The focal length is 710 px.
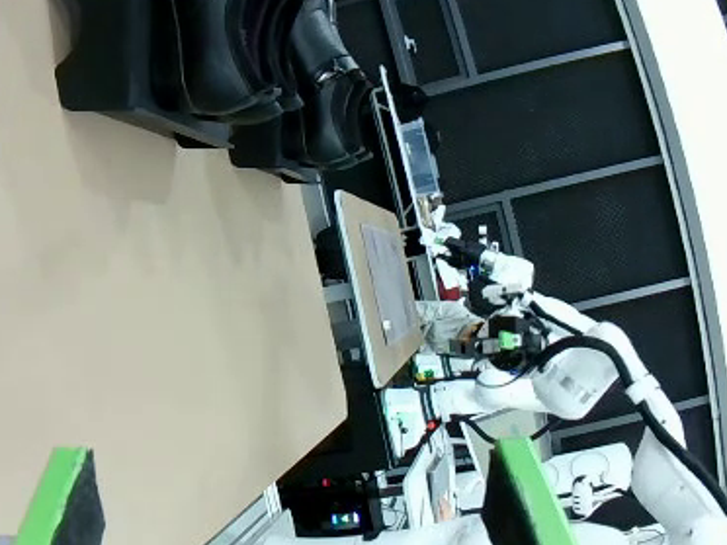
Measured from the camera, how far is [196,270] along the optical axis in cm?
72.7

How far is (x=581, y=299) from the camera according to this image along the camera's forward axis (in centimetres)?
489.7

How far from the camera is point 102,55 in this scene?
51.7 centimetres

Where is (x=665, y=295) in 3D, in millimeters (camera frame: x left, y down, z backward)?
(-2134, 168, -4697)

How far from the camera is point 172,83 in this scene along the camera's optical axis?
1.851 ft

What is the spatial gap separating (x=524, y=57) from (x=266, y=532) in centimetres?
455.4

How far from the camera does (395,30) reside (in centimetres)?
517.0

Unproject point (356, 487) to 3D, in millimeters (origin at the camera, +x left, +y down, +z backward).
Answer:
(15, 699, -2235)

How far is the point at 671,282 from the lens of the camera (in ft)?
15.356

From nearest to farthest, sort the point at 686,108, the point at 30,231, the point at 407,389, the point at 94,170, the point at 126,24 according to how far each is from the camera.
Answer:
the point at 30,231
the point at 126,24
the point at 94,170
the point at 407,389
the point at 686,108

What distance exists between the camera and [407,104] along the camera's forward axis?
4997 millimetres

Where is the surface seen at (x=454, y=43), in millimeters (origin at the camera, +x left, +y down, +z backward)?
(-697, -1695, -5076)

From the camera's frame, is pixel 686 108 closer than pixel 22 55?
No

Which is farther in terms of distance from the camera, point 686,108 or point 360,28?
point 360,28

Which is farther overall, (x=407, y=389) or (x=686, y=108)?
(x=686, y=108)

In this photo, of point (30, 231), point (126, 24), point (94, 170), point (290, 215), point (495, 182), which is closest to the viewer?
point (30, 231)

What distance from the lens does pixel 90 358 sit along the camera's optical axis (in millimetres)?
501

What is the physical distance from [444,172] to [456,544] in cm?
439.1

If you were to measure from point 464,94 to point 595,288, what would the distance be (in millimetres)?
1687

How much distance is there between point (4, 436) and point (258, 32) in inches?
15.16

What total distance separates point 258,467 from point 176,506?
0.202 meters

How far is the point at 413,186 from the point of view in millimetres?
4845

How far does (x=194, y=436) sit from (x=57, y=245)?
9.35 inches
